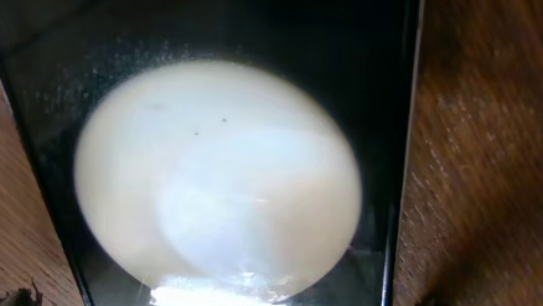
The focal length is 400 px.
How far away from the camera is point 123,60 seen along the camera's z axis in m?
0.072

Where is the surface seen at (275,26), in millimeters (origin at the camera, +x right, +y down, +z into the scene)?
(1, -21, 69)

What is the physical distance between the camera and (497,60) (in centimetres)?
7.4

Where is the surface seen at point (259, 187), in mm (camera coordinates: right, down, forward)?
(-2, 7, 78)

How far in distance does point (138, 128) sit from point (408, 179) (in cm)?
5.5

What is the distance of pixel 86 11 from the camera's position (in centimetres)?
7.0

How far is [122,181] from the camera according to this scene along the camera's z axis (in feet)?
0.262

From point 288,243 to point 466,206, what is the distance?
0.124ft

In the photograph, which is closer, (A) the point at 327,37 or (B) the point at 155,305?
(A) the point at 327,37

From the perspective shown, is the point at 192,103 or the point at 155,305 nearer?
the point at 192,103

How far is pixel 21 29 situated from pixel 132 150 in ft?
0.097

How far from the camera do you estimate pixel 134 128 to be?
76 mm

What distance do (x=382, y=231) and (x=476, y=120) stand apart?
28mm

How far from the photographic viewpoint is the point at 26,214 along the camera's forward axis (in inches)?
3.62

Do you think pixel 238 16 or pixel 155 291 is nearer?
pixel 238 16

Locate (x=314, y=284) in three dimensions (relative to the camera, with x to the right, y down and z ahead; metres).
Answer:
(0.010, 0.030, 0.091)

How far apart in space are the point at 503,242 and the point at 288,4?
0.223ft

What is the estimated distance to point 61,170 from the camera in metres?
0.083

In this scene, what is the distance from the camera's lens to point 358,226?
0.085 m

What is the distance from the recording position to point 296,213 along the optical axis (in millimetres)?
81

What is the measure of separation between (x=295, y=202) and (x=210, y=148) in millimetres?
20
